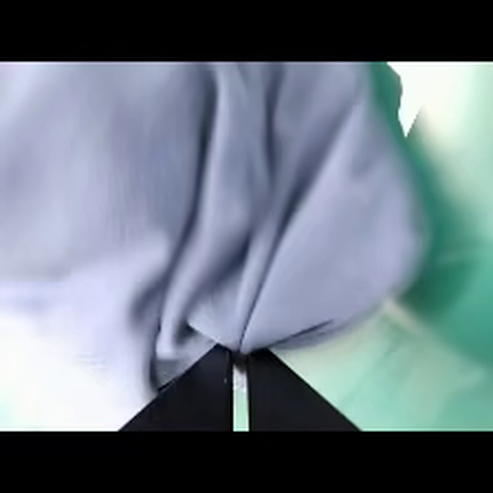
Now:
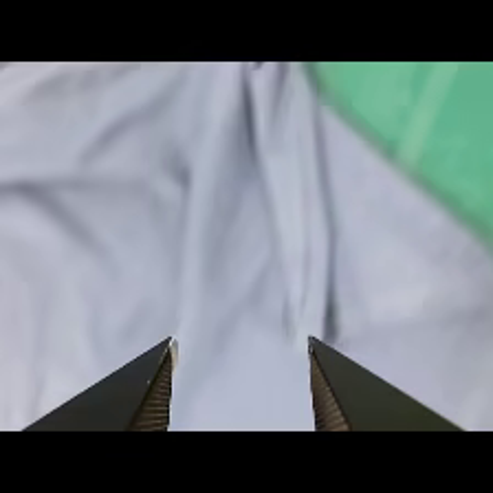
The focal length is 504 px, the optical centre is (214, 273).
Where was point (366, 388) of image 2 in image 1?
on the gripper
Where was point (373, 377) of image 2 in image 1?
on the gripper
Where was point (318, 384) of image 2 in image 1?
on the gripper
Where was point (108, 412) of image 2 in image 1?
on the gripper
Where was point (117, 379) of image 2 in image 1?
on the gripper
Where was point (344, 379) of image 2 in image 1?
on the gripper
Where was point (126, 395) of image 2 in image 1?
on the gripper
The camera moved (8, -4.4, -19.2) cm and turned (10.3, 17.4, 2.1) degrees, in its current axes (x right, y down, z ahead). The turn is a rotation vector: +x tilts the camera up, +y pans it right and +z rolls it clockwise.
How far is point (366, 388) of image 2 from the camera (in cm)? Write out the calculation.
Match in image 1: it moves with the camera, so can't triangulate
Depth by eye ≈ 14.8 cm
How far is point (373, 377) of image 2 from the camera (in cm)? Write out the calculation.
Match in image 1: it moves with the camera, so can't triangulate
Depth by eye ≈ 15.6 cm
